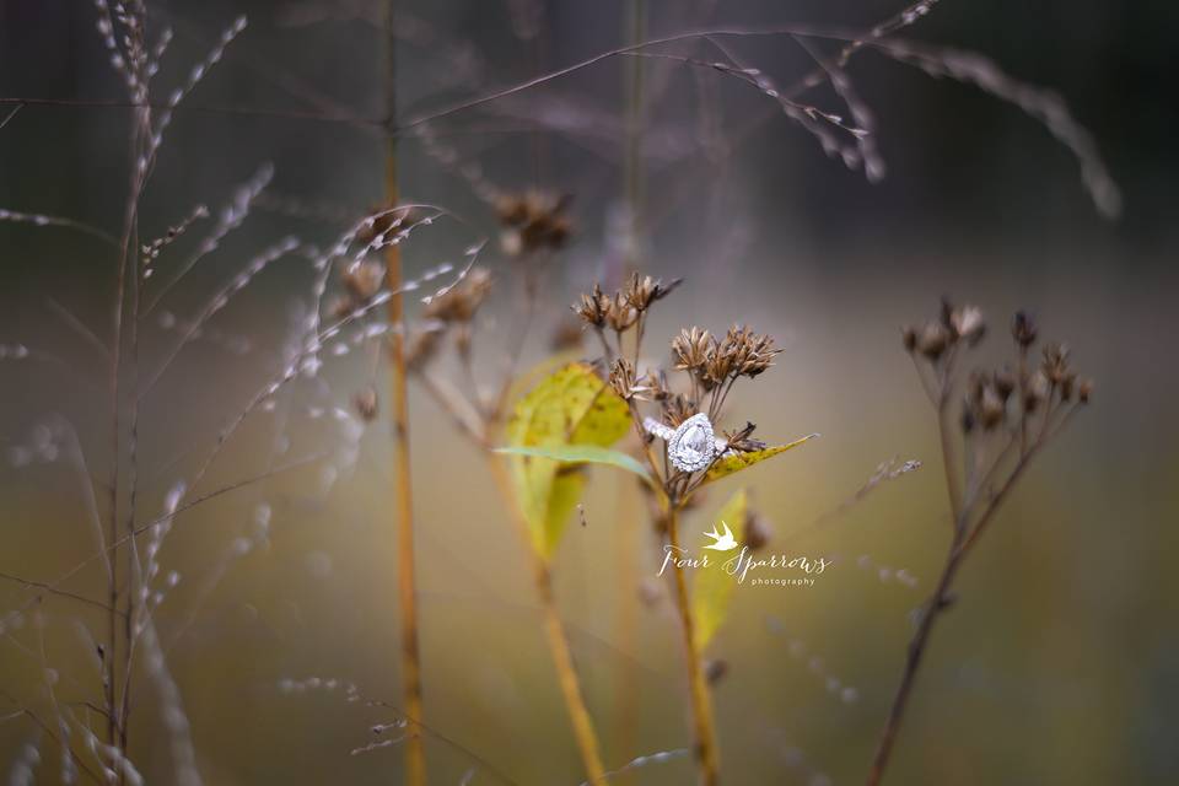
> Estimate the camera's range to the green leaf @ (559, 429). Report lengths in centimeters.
32.7
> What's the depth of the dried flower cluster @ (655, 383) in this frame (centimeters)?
29.3
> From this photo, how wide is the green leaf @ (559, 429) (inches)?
1.1
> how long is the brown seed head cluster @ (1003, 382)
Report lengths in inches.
2.1
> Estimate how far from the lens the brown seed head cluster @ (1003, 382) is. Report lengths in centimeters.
32.8
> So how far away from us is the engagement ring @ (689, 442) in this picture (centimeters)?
28.0
